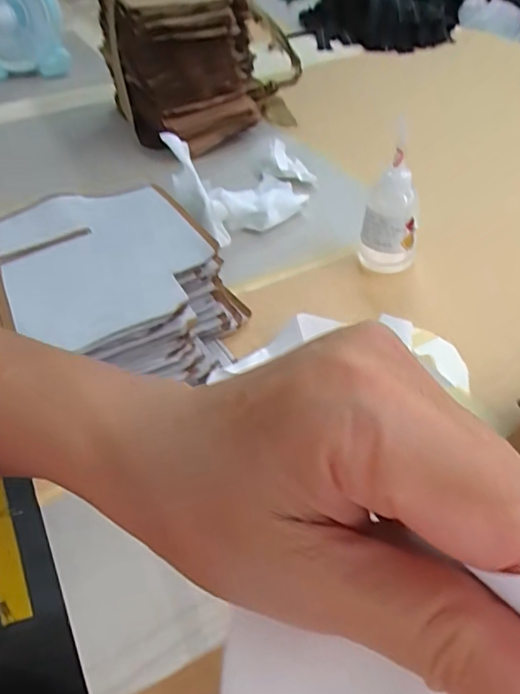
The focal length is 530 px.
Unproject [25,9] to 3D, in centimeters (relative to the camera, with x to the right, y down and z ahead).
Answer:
(-45.6, -65.5, 102.0)

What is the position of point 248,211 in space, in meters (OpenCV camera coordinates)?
(-0.015, -0.178, 0.691)

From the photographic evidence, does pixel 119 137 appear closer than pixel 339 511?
No

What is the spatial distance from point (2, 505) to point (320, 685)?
4.199 ft

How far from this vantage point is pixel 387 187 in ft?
1.832

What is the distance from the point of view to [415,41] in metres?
1.186

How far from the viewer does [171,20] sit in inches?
29.12

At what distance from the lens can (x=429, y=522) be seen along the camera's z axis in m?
0.097

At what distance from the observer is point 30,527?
3.976ft

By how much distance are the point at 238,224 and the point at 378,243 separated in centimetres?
19.4

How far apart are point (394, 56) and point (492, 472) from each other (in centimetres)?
134.0

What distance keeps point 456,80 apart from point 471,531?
1345 millimetres

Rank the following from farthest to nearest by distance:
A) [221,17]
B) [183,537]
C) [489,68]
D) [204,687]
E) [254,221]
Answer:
[489,68]
[221,17]
[254,221]
[204,687]
[183,537]

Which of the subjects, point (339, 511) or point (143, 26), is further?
point (143, 26)

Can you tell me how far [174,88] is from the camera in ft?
2.536

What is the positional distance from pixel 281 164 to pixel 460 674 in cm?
75.6

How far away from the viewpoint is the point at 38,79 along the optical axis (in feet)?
3.592

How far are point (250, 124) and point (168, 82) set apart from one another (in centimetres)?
16.9

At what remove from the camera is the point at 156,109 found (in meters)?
0.810

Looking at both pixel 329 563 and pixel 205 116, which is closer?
pixel 329 563

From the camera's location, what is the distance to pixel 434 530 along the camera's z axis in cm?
9.7

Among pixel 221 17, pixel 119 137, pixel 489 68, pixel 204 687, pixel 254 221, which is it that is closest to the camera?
pixel 204 687

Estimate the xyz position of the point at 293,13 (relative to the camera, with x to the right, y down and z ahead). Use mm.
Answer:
(95, -945, 1488)
